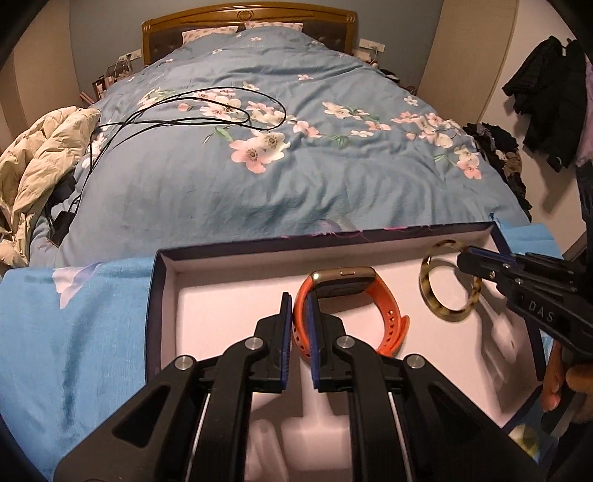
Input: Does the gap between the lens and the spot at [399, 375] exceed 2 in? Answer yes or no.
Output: yes
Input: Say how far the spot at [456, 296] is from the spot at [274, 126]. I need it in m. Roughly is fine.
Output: 0.48 m or so.
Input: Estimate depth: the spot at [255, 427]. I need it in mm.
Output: Roughly 96 mm.
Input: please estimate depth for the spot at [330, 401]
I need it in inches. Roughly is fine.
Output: 4 in.
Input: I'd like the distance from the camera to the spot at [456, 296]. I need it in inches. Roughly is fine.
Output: I'd say 6 in.
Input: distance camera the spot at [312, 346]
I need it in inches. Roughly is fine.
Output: The spot at [312, 346] sits about 3 in away.
